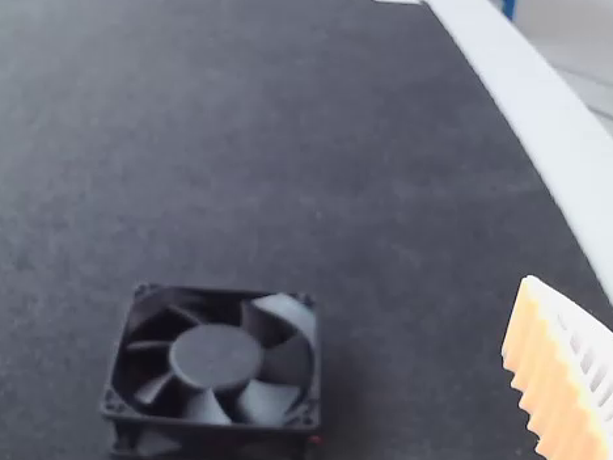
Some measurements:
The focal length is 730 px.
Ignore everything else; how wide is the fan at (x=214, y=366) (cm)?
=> about 9.2 centimetres
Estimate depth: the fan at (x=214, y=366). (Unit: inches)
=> about 12.5 inches
